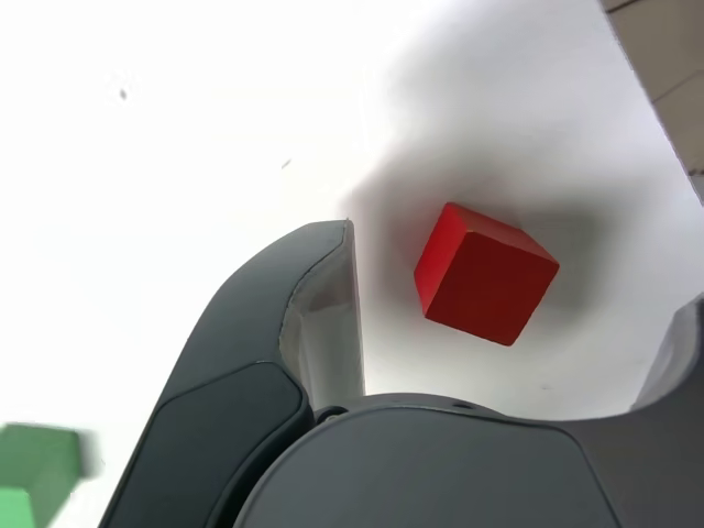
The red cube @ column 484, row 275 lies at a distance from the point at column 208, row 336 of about 11 centimeters.
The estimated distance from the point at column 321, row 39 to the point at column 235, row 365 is 14 centimeters.
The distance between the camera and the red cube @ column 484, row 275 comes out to 16 centimeters.
